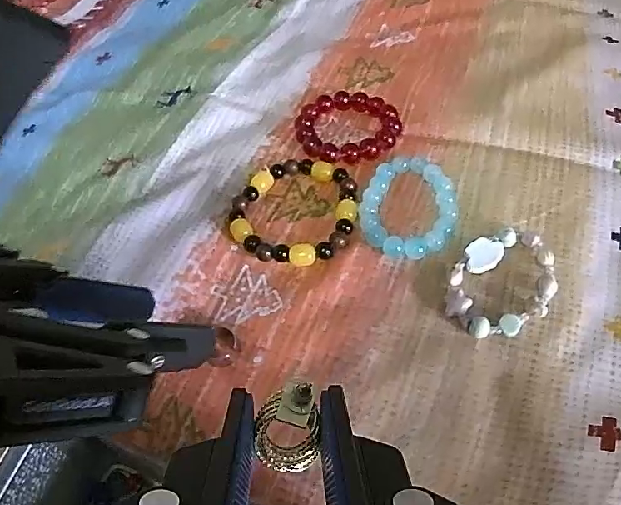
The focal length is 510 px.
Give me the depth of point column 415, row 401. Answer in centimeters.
21.9 cm.
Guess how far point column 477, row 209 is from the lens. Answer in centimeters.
I'd estimate 27.8 cm.
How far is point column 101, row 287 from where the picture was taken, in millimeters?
It's 202 mm away.
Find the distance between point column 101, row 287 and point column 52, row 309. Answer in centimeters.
Just about 2.4 cm.
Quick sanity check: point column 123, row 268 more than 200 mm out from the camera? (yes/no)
Yes
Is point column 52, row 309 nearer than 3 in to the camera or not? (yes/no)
No
